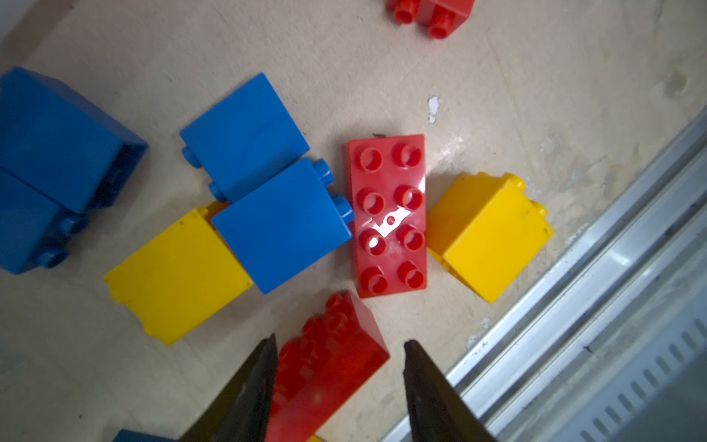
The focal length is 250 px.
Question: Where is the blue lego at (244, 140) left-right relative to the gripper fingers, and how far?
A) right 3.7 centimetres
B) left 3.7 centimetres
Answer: B)

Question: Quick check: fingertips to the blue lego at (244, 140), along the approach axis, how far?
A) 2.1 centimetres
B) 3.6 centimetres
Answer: B)

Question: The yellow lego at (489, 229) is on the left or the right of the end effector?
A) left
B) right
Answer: B)

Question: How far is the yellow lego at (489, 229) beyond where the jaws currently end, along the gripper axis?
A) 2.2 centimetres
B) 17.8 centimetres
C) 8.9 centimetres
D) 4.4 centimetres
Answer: A)

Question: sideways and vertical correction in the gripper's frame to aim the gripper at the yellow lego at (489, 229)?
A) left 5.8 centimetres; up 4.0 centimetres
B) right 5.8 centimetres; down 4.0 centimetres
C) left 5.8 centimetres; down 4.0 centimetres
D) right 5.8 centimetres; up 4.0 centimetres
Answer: D)

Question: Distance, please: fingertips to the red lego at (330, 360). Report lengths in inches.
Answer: 0.2 inches

